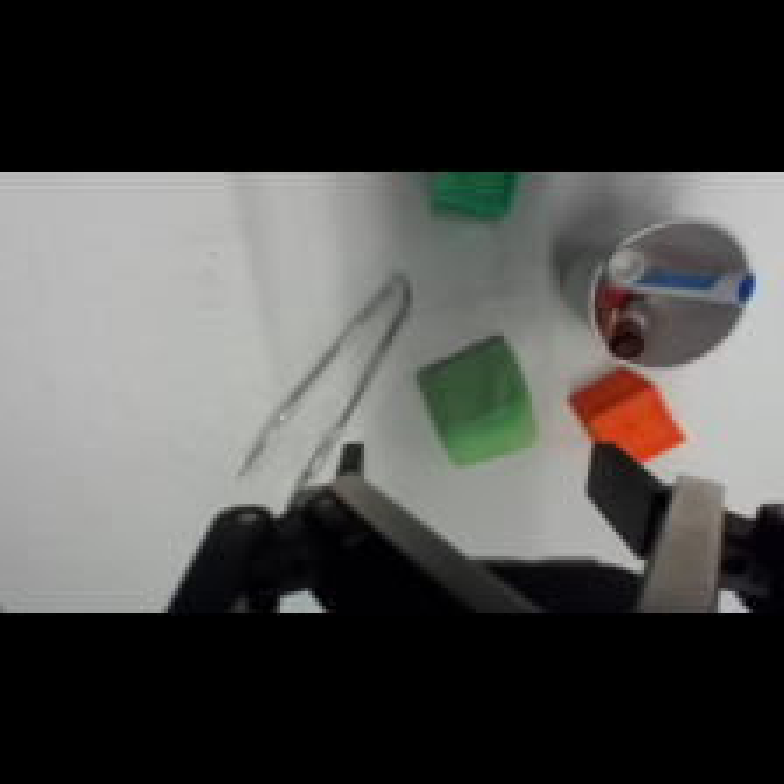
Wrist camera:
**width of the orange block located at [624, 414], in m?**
about 0.059 metres

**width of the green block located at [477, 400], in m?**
about 0.082 metres

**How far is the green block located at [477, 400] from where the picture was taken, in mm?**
about 358 millimetres

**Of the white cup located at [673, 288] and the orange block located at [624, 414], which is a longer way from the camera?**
the orange block

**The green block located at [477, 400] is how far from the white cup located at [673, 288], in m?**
about 0.157 metres

